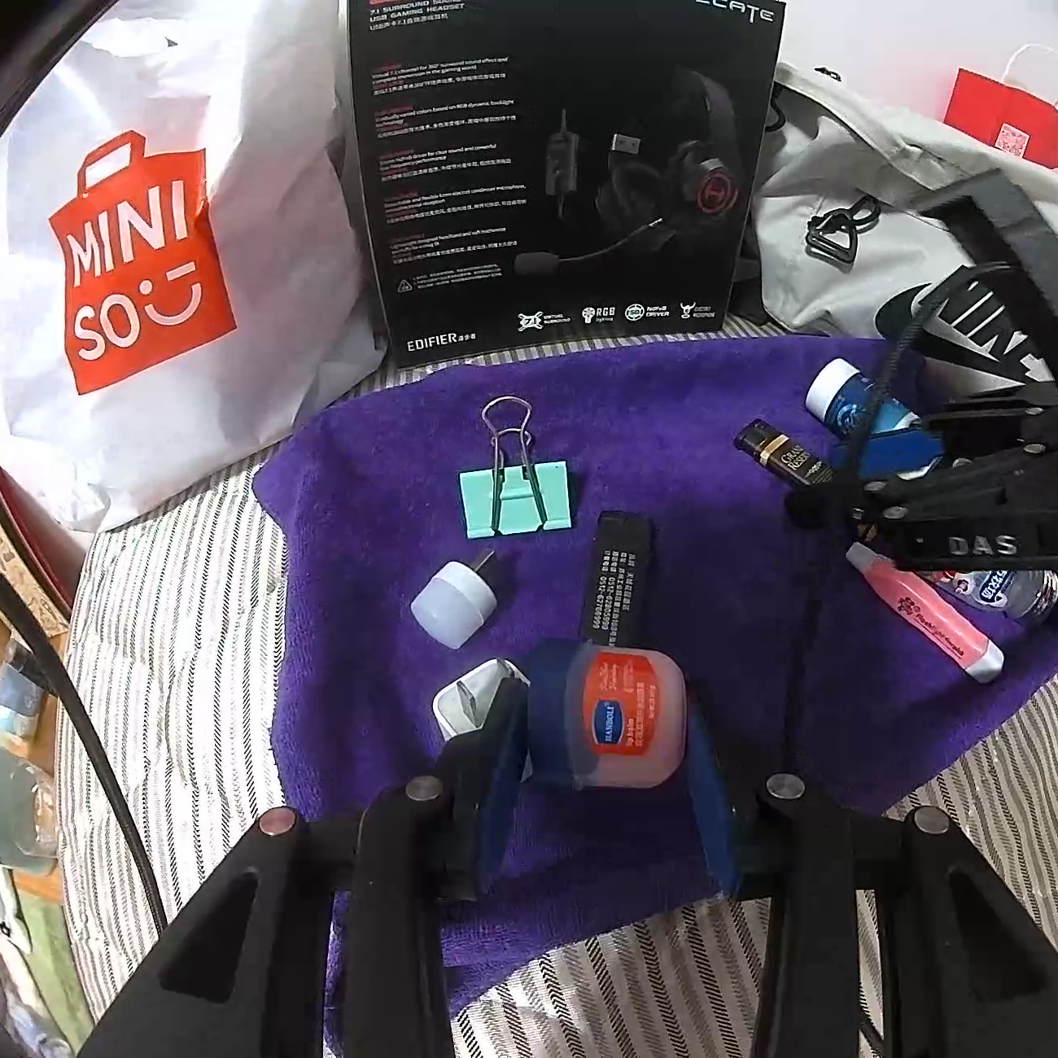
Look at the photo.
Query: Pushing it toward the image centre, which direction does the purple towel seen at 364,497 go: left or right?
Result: right
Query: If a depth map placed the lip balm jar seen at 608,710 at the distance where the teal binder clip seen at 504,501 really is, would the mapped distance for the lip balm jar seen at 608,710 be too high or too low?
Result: too high
